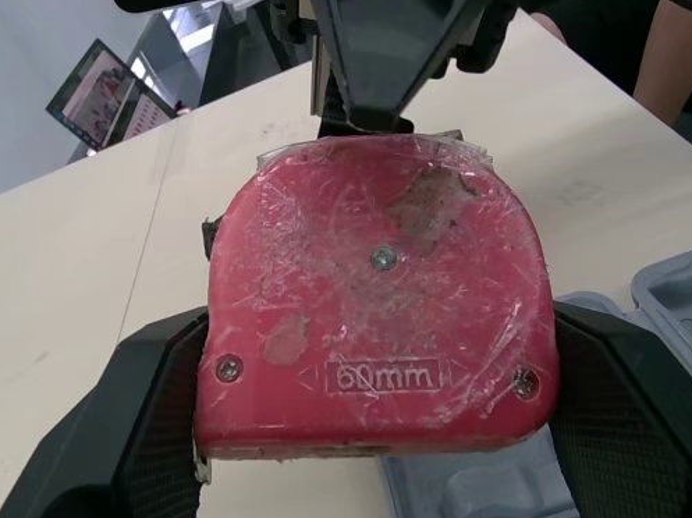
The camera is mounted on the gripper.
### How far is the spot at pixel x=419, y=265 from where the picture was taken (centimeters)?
8.9 cm

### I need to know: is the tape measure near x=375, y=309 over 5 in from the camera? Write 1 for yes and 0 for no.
0

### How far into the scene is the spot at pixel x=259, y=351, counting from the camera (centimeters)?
8.2 cm

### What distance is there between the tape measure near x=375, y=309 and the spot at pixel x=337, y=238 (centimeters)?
1.4 cm

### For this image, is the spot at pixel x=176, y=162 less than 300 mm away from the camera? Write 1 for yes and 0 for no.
0

